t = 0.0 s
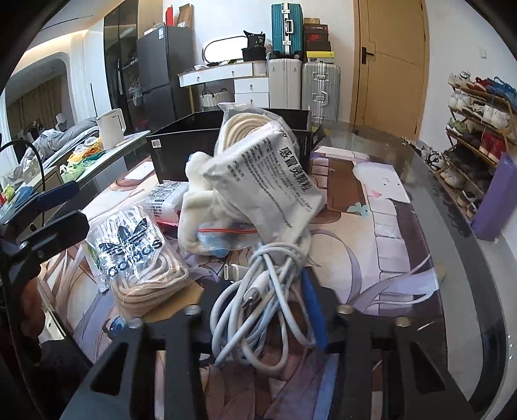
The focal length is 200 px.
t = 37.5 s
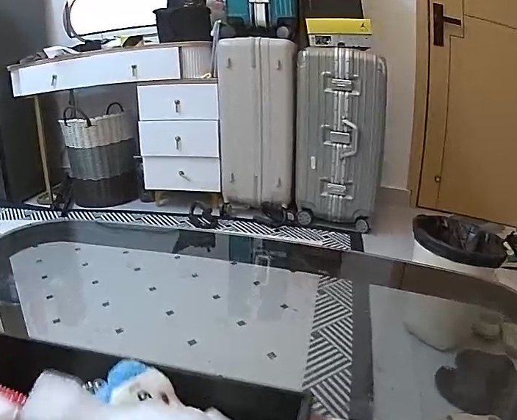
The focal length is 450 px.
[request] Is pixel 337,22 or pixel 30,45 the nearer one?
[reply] Pixel 337,22.
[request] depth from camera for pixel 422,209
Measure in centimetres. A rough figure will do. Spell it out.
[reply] Two hundred twenty-three centimetres.
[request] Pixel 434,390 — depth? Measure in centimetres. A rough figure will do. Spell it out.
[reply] Thirty centimetres.
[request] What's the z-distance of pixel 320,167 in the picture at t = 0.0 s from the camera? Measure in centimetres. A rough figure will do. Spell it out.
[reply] Twenty-six centimetres.
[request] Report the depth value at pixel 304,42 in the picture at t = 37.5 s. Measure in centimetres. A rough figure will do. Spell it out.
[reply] One hundred seventy-eight centimetres.
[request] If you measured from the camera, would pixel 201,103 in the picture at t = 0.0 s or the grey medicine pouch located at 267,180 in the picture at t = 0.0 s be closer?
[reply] The grey medicine pouch located at 267,180 in the picture at t = 0.0 s.
